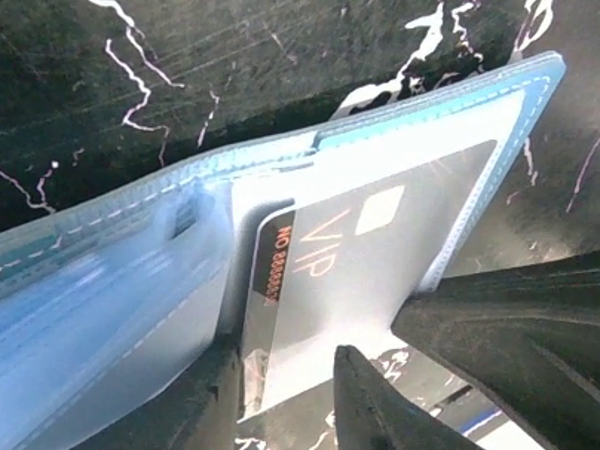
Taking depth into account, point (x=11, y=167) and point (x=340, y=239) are 6.5 centimetres apart.
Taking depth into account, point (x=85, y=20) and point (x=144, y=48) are 0.9 centimetres apart.
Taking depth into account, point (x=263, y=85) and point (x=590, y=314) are 9.0 centimetres apart.
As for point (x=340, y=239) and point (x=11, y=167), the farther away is point (x=340, y=239).
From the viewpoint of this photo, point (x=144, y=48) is 8.3 centimetres away.
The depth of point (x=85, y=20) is 7.6 centimetres.
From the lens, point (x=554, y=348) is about 15.3 centimetres away.
